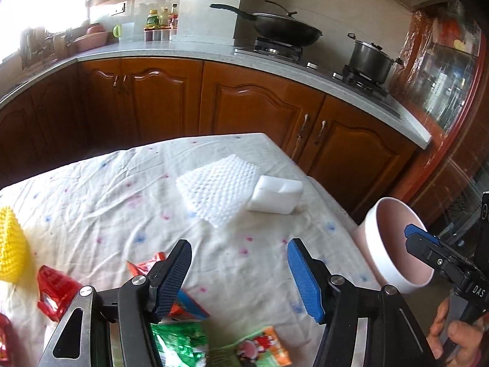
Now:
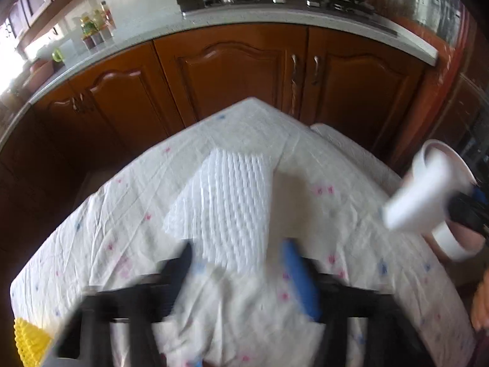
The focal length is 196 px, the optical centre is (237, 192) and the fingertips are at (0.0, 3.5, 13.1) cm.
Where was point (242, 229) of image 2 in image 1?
[229, 203]
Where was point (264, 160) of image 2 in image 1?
[257, 168]
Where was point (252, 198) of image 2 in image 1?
[242, 185]
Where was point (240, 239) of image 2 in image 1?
[226, 208]
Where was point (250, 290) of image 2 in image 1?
[222, 240]
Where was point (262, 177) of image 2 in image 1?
[252, 178]
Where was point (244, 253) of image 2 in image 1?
[225, 217]
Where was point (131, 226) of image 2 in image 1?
[150, 178]
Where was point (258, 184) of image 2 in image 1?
[248, 181]
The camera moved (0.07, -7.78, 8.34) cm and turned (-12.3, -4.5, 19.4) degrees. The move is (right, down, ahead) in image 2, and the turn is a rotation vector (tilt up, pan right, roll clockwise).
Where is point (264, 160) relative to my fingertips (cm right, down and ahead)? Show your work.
Match in image 1: (257, 168)
Lens distortion: small
With the camera's turn undone = (257, 168) rotated by (12.3, 4.5, -19.4) degrees = (257, 115)
Parallax in y = 115 − 160 = -45 px
Pixels from centre = 115 − 192 = -77 px
Depth = (focal length × move down − pixels from centre × move ahead) ÷ parallax = (196 × (-7.78) − (-77) × 8.34) ÷ (-45) = (-1524.88 − (-642.18)) ÷ (-45) = -882.7 ÷ (-45) = 19.6 cm
Right of the camera = (x − centre x) × depth ÷ focal length = (264 − 237) × 19.6 ÷ 196 = 2.7 cm
Down from the camera = (y − centre y) × depth ÷ focal length = (160 − 192) × 19.6 ÷ 196 = -3.2 cm
Offset = (right, down, depth) − fingertips = (2.7, -3.2, 19.6) − (0.0, 3.5, 13.1) = (2.7, -6.7, 6.5) cm
Is that point where the fingertips would close? no
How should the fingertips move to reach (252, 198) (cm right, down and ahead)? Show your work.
Match in image 1: (242, 185)
Lens distortion: small
With the camera's turn undone = (242, 185) rotated by (12.3, 4.5, -19.4) degrees = (248, 139)
Parallax in y = 139 − 198 = -59 px
Pixels from centre = 139 − 192 = -53 px
Depth = (focal length × move down − pixels from centre × move ahead) ÷ parallax = (196 × (-7.78) − (-53) × 8.34) ÷ (-59) = (-1524.88 − (-442.02)) ÷ (-59) = -1082.86 ÷ (-59) = 18.4 cm
Right of the camera = (x − centre x) × depth ÷ focal length = (252 − 237) × 18.4 ÷ 196 = 1.4 cm
Down from the camera = (y − centre y) × depth ÷ focal length = (198 − 192) × 18.4 ÷ 196 = 0.6 cm
Offset = (right, down, depth) − fingertips = (1.4, 0.6, 18.4) − (0.0, 3.5, 13.1) = (1.4, -2.9, 5.3) cm
Is that point where the fingertips would close? no
